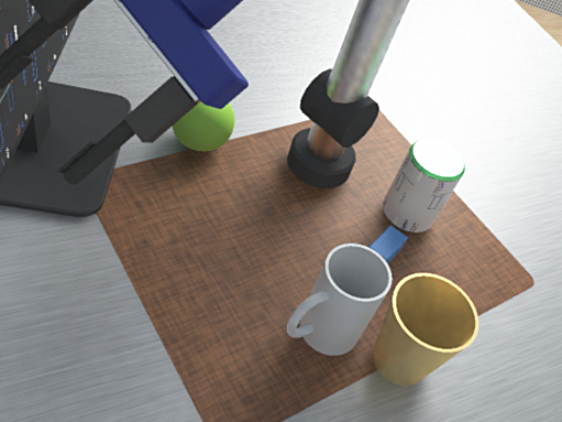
<question>Depth reading at the mug at (338, 309)? A rough figure will do.</question>
<answer>About 613 mm</answer>
<question>Next: the block at (388, 244) or the spot at (156, 20), which is closer to the camera?</question>
<answer>The spot at (156, 20)</answer>
<question>Can you measure the cup at (429, 322) to the block at (388, 244)? A rough figure will do.</question>
<answer>About 119 mm</answer>
<question>what is distance of the can at (422, 184) to the camera
A rough figure will do.</question>
<answer>About 755 mm</answer>
